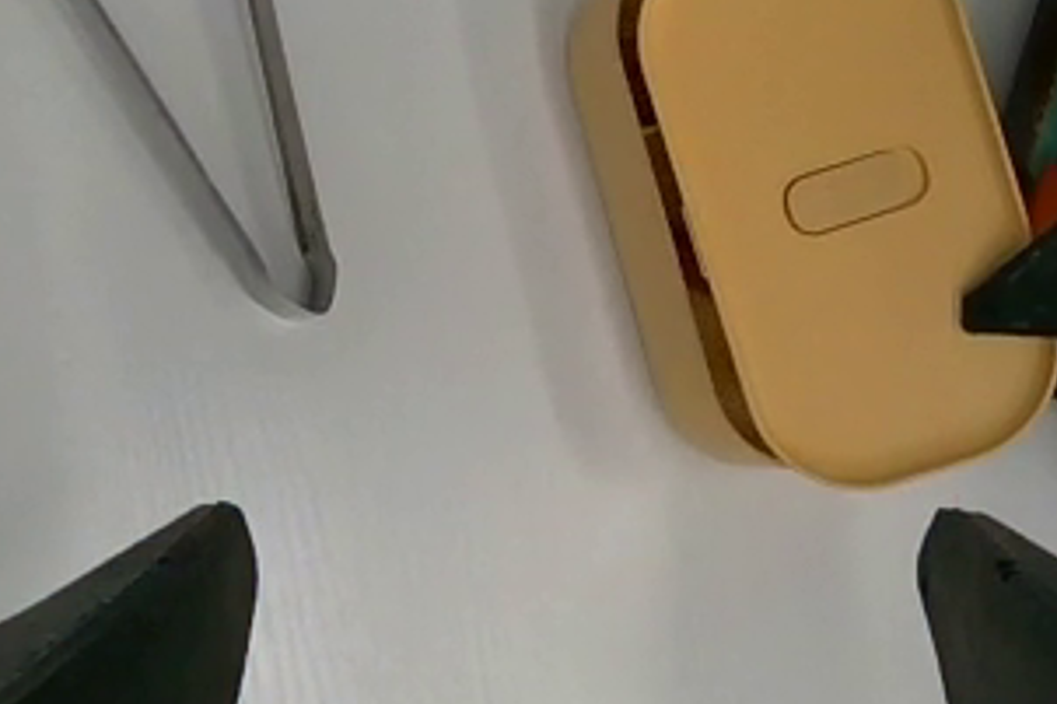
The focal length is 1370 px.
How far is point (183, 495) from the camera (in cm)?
41.7
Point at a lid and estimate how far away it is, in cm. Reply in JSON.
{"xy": [806, 47], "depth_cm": 44.4}
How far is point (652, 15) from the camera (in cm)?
43.9
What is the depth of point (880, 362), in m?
0.444
